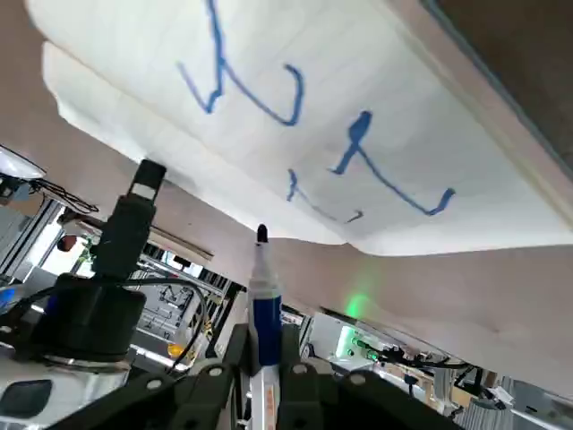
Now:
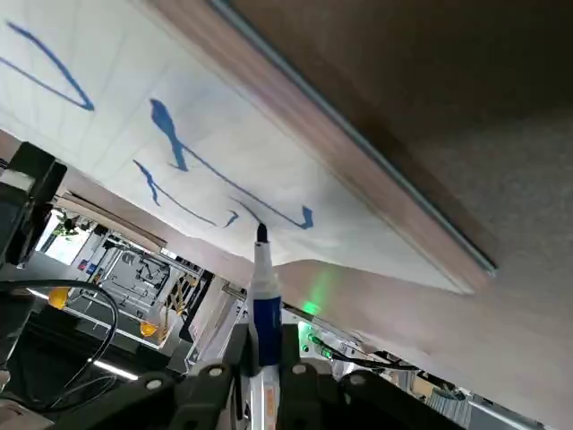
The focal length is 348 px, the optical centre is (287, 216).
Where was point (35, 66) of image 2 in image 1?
[276, 89]
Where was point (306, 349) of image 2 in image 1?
[351, 353]
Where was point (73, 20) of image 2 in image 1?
[356, 56]
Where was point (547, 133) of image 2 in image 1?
out of view
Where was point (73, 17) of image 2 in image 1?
[358, 54]
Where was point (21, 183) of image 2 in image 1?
[146, 193]
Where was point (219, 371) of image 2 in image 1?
on the gripper
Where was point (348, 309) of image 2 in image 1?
[415, 298]
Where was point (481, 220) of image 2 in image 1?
out of view
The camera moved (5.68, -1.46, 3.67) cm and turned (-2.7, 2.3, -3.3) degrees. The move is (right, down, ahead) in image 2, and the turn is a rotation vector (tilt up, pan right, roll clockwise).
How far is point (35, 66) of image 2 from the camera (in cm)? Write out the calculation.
In image 1: (276, 89)
Lens distortion: small
Without the rotation = (276, 89) rotated by (2.7, -2.3, 3.3) degrees = (270, 69)
Parallax in x = 270 - 35 = 235 px
Pixels from centre = 270 - 287 = -17 px
Depth = (focal length × move right - pixels from centre × move ahead) / parallax = (348 × 5.68 - (-17) × 3.67) / 235 = (1976.64 - (-62.39)) / 235 = 2039.03 / 235 = 8.7 cm
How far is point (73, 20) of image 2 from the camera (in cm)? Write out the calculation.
In image 1: (356, 56)
Lens distortion: small
Without the rotation = (356, 56) rotated by (2.7, -2.3, 3.3) degrees = (353, 41)
Parallax in x = 353 - 73 = 280 px
Pixels from centre = 353 - 287 = 66 px
Depth = (focal length × move right - pixels from centre × move ahead) / parallax = (348 × 5.68 - 66 × 3.67) / 280 = (1976.64 - 242.22) / 280 = 1734.42 / 280 = 6.2 cm
